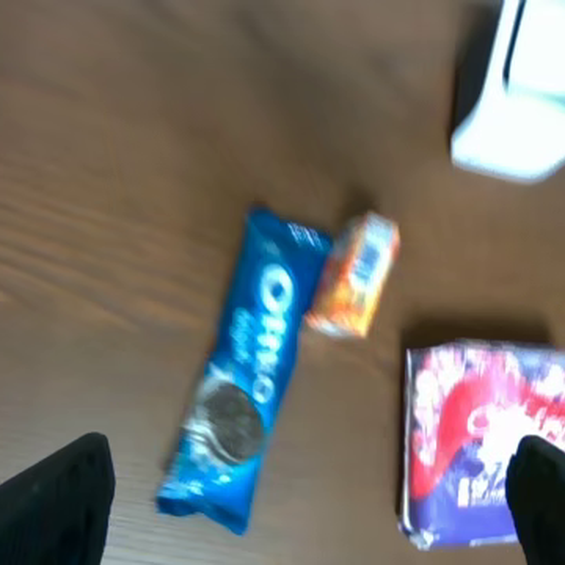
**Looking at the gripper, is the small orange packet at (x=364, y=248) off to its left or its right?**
right

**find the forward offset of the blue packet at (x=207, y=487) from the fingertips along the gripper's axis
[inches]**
5.7

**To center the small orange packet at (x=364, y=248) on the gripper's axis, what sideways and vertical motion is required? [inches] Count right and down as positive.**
[1.4, 2.0]

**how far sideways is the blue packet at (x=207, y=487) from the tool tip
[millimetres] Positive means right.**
-59

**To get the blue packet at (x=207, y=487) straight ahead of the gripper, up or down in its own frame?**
down

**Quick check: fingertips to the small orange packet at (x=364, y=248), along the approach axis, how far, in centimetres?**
22.7

